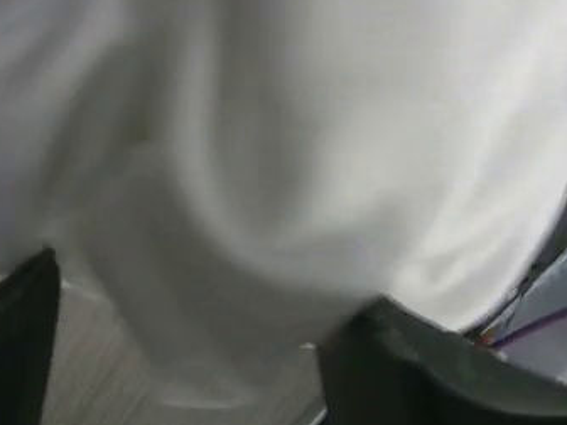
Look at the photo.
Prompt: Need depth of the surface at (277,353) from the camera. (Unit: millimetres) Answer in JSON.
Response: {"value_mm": 132}

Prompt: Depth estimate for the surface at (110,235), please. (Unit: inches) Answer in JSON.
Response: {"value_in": 4.9}

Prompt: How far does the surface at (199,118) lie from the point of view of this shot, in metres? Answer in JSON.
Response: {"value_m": 0.113}

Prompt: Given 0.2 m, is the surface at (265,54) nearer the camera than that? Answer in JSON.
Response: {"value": true}

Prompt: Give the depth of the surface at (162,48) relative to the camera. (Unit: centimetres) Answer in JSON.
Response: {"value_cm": 11.1}

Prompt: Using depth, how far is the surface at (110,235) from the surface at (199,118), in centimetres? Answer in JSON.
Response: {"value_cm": 3.0}

